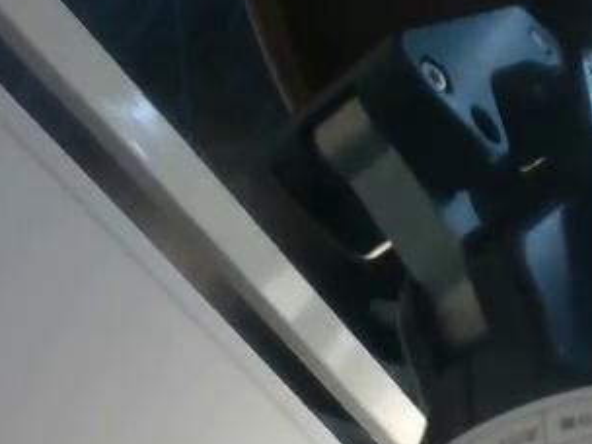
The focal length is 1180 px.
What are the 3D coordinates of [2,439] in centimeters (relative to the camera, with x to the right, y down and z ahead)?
(-31.8, 23.7, 134.1)

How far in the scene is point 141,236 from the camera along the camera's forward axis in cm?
143.9

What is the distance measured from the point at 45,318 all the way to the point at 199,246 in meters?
0.676

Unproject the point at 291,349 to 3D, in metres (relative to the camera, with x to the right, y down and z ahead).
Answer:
(-0.009, 0.234, 2.185)

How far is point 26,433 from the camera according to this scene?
135.7cm

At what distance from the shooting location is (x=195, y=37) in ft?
9.209

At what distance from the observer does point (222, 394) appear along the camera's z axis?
4.979 ft

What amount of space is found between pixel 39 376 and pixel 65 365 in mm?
33

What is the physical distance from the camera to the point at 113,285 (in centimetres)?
142.1

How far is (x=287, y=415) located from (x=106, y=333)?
0.982ft

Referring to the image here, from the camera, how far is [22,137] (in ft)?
4.404

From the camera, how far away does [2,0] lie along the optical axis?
1721mm

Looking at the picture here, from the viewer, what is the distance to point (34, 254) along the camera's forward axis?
1358 millimetres

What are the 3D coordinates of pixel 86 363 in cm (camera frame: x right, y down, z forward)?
(-24.0, 16.3, 140.1)

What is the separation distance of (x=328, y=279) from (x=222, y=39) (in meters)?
0.689

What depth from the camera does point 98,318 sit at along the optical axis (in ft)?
4.621

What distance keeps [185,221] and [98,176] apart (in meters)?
0.159
